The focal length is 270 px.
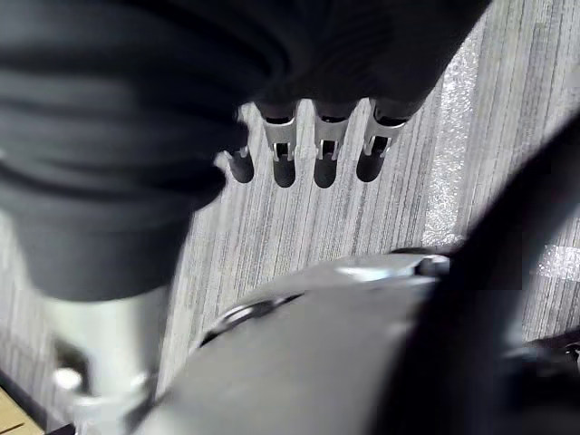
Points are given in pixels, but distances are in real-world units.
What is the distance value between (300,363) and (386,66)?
105 millimetres

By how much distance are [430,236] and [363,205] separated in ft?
0.499

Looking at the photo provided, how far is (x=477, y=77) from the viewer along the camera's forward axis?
0.536 meters

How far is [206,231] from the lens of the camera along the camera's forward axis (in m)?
0.848

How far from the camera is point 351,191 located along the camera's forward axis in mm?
645

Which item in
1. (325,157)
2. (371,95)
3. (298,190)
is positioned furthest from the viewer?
(298,190)

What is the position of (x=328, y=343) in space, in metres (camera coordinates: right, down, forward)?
(0.019, 0.049, 0.115)

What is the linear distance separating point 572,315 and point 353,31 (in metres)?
0.652

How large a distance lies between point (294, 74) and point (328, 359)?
9.9 centimetres

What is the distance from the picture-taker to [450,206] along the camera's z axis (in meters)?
0.549

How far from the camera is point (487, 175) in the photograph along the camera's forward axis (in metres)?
0.523

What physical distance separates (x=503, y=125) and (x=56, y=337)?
0.686 m

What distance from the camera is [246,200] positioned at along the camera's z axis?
0.782 meters

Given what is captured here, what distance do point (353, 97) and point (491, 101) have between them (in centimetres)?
61.2

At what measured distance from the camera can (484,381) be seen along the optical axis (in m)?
0.090

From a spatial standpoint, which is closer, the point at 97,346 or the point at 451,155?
the point at 97,346

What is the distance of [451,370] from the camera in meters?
0.096

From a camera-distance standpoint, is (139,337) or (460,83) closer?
(139,337)

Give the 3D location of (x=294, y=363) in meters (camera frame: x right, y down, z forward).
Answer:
(0.004, 0.054, 0.108)

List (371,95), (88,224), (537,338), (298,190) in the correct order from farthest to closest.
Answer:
(298,190), (537,338), (371,95), (88,224)

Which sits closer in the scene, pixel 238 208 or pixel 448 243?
pixel 448 243

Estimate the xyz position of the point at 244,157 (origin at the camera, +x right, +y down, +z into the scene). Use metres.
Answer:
(-0.024, -0.044, 0.170)

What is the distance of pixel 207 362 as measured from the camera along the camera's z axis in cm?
12.0
